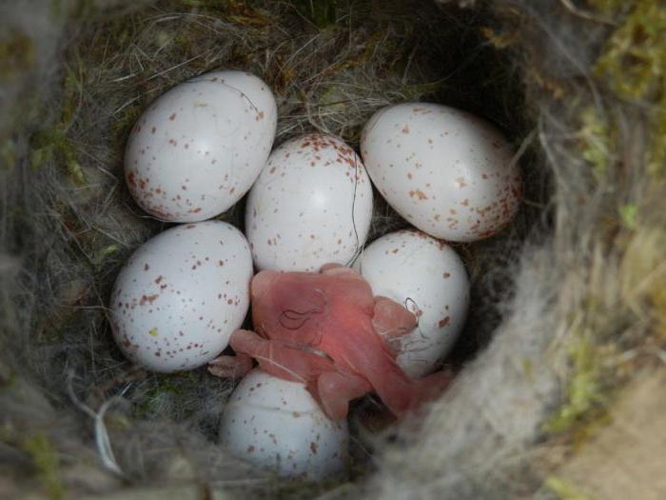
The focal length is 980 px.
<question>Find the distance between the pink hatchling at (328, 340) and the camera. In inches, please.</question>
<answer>Around 3.5 in.</answer>
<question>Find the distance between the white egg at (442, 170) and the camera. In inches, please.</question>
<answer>Around 3.5 in.</answer>
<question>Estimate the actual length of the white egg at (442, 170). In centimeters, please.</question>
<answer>1.6 cm or so.</answer>
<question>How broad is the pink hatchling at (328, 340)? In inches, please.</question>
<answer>Something like 0.5 in.</answer>
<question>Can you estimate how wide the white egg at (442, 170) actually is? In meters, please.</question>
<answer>I'd put it at 0.011 m.</answer>
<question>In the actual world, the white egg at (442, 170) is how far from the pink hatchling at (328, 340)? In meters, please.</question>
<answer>I'd say 0.019 m.</answer>
